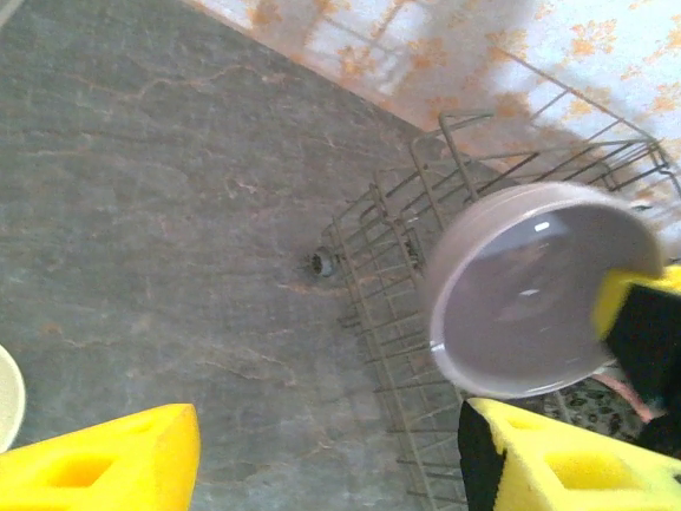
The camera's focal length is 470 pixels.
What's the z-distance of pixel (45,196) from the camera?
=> 422 millimetres
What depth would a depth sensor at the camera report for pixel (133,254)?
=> 441 millimetres
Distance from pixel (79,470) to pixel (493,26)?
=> 609 millimetres
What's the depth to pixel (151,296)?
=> 435 millimetres
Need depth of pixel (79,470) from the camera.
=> 71 millimetres
